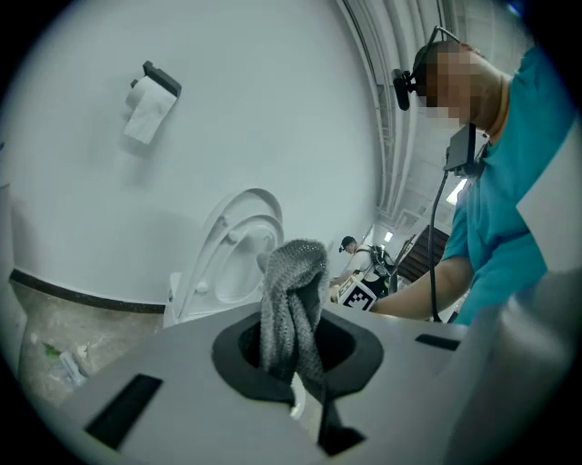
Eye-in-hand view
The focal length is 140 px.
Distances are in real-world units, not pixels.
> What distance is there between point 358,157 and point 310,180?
Around 867 millimeters
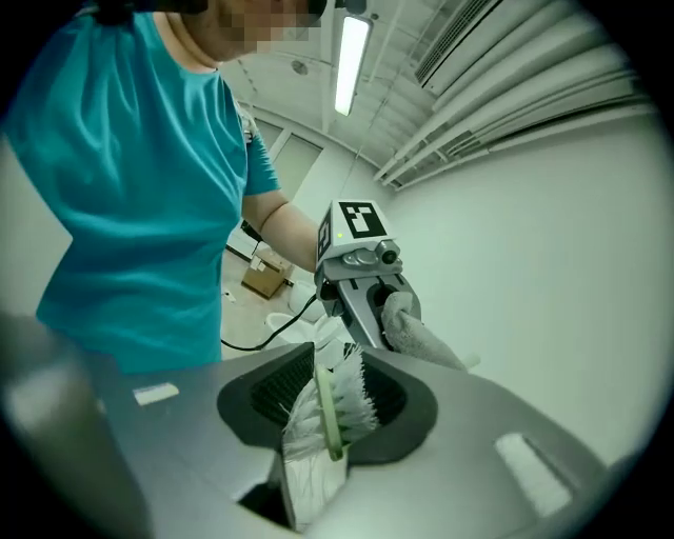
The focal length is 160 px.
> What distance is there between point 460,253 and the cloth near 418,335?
Around 1049 millimeters
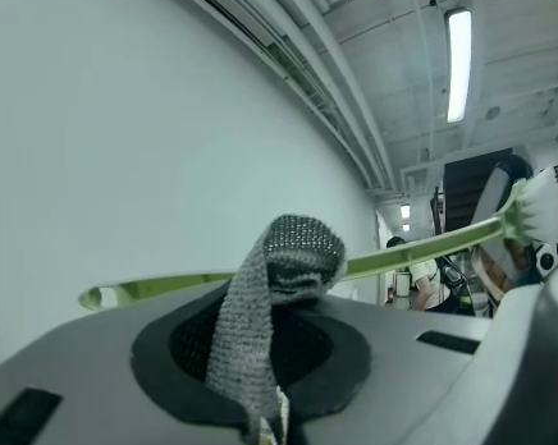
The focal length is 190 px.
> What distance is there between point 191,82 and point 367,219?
Around 3260 millimeters
